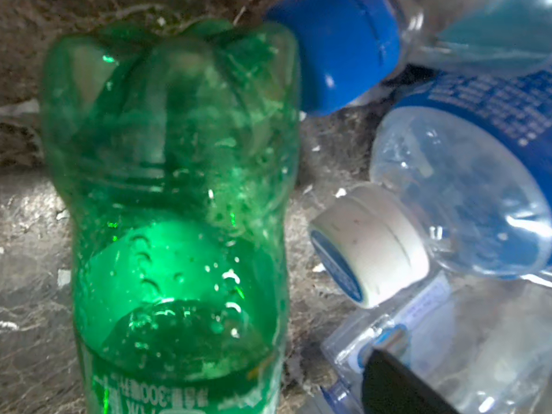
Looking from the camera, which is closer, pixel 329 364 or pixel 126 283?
pixel 126 283

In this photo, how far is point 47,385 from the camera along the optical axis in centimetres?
14.1

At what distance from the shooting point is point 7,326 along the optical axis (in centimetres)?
12.3

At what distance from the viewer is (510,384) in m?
0.179

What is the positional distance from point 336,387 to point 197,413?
116mm

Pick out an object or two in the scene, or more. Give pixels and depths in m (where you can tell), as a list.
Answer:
- white cap [368, 243]: 0.127 m
- blue cap [336, 41]: 0.091 m
- green bottle [166, 206]

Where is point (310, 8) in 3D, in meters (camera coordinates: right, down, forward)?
(0.008, -0.043, 0.091)

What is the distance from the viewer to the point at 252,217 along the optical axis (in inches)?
3.53

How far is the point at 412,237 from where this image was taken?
0.128 meters

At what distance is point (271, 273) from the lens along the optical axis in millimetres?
100

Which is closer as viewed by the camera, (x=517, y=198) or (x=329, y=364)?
(x=517, y=198)

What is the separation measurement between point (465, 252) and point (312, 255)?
5.9 cm

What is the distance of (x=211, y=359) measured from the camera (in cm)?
9.1

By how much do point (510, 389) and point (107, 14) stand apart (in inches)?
7.40

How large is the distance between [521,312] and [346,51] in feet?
0.425

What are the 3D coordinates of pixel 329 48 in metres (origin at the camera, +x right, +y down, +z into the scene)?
(0.012, -0.034, 0.091)

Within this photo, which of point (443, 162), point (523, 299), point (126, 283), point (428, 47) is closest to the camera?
point (126, 283)

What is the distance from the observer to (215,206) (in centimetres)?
8.3
